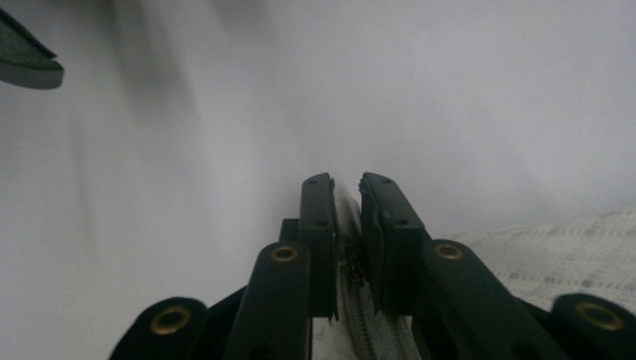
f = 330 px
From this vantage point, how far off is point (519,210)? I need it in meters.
Around 0.114 m.

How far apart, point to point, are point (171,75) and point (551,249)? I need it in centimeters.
Around 14.6 cm.

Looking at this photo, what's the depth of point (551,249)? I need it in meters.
Around 0.092 m.

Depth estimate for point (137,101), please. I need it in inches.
Around 5.1 in.

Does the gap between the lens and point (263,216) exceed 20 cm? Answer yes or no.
No.

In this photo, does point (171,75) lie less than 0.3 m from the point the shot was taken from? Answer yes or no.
Yes.

